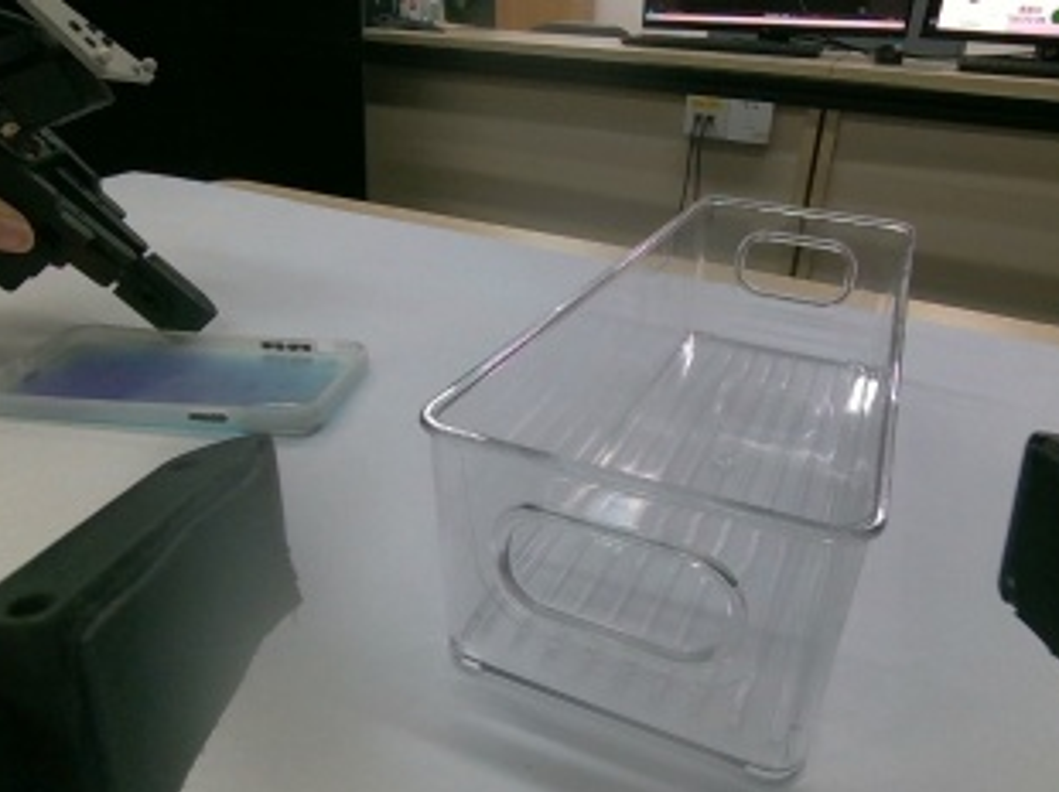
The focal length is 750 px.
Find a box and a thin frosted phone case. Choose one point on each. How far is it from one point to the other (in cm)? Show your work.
Box: at (664, 438), depth ≈ 30.1 cm
Thin frosted phone case: at (121, 377), depth ≈ 31.9 cm
Difference in the image plane ≈ 23.3 cm
Depth difference = 31.9 − 30.1 = 1.8 cm
Total distance = √(difference in the image plane² + depth difference²) = √(23.3² + 1.8²) = 23.4 cm
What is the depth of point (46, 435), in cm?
28.8
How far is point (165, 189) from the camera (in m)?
0.611
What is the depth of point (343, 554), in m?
0.235
